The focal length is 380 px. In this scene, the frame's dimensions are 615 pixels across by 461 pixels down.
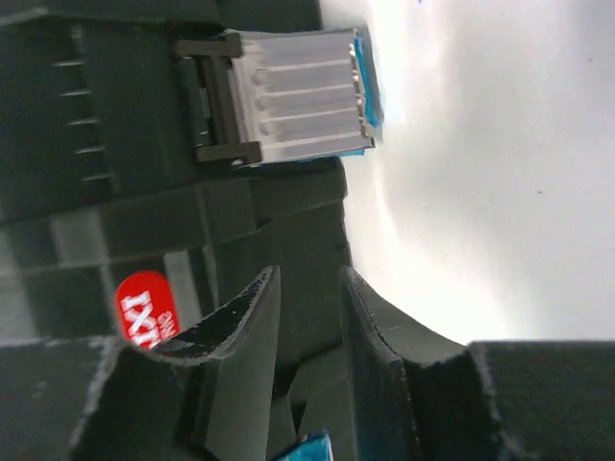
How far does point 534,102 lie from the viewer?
0.481 ft

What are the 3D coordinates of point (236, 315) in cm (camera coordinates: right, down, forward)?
(-1.9, 2.1, 9.5)

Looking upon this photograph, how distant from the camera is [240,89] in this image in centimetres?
20.0

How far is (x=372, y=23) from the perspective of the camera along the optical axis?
0.209 meters

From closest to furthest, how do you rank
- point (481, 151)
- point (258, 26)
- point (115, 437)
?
point (115, 437) < point (481, 151) < point (258, 26)

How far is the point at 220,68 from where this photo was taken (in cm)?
19.8

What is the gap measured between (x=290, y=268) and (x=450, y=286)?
0.338ft

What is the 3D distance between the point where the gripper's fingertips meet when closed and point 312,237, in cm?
11.2

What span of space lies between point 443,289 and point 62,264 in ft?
0.637

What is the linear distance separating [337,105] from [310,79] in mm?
21

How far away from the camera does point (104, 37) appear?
7.09 inches

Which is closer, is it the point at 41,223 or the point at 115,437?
the point at 115,437

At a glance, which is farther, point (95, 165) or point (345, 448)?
point (345, 448)

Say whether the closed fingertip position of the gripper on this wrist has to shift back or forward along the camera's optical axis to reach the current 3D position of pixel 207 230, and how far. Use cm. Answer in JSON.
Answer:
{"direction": "forward", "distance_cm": 4.7}

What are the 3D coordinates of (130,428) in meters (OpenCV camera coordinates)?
(-0.017, 0.019, 0.036)

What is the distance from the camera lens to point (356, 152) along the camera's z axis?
0.723ft

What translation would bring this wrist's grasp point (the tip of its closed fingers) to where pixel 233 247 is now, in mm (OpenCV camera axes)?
(-44, -8, 69)

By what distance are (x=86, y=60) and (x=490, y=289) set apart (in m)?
0.222

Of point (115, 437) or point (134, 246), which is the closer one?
point (115, 437)

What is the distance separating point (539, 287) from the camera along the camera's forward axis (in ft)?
0.523

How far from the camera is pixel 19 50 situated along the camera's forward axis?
0.574ft

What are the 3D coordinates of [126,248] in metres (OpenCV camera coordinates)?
(-0.089, 0.007, 0.180)

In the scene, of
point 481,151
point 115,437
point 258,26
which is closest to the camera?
point 115,437

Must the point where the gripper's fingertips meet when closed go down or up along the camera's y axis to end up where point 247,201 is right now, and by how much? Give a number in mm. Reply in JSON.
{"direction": "up", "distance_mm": 34}

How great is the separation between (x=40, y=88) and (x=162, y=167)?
6.8cm

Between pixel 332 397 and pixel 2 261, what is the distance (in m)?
0.218

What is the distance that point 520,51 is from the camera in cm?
14.7
